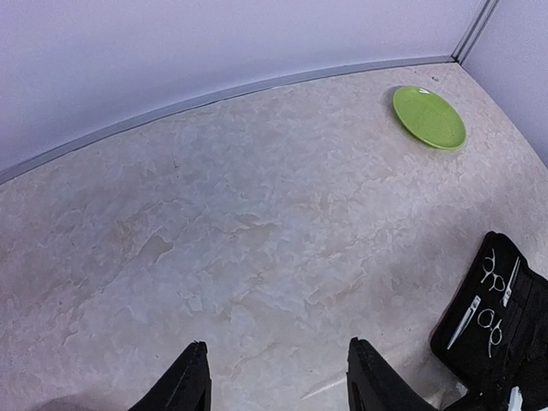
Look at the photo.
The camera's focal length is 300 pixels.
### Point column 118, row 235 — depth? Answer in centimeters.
32.1 cm.

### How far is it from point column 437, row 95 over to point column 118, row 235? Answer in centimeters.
58.2 cm.

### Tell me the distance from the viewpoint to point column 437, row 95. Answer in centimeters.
49.9 cm.

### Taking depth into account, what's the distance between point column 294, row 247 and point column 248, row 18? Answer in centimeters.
31.6 cm.

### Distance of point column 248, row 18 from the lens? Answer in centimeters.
36.7 cm.

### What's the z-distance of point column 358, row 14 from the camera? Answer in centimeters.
43.4 cm.

